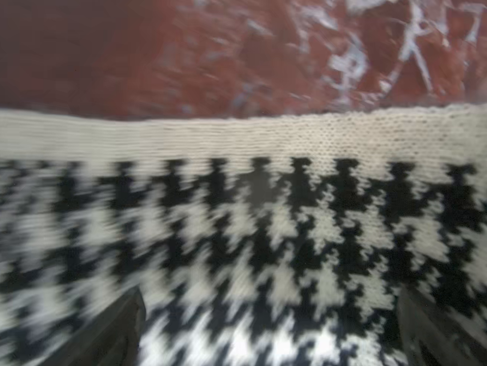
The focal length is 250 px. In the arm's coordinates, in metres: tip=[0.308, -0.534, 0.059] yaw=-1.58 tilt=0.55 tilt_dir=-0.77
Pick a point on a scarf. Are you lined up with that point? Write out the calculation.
Scarf: pixel (302, 246)
Going straight down, the gripper lands at: (239, 253)
Gap right in the image: about 0.024 m
Gap up in the image: about 0.008 m
Image right, in the arm's axes = (cos(yaw), sin(yaw)) = (cos(-1.58), sin(-1.58)) = (-0.009, -1.000)
Image up, in the arm's axes = (-sin(yaw), cos(yaw)) = (1.000, -0.009)
Move = gap right * image right + gap up * image up = 0.024 * (-0.009, -1.000) + 0.008 * (1.000, -0.009) = (0.008, -0.024) m
New position = tip + move = (0.308, -0.534) + (0.008, -0.024) = (0.316, -0.558) m
Distance to move = sqrt(0.008^2 + (-0.024)^2) = 0.025 m
Lined up (within 0.02 m)? 0.025 >= 0.02, so no
